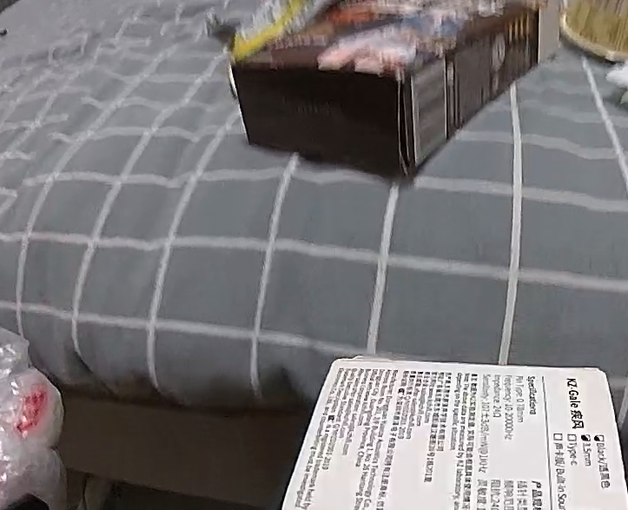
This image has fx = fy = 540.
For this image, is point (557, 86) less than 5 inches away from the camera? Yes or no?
No
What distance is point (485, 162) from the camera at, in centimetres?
About 21.8 centimetres.
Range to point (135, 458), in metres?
Its depth is about 0.374 metres.
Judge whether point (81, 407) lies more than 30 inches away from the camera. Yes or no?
No
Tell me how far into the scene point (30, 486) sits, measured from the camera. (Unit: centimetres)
About 14.6 centimetres.
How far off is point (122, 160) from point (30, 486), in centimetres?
It comes to 18.1 centimetres.
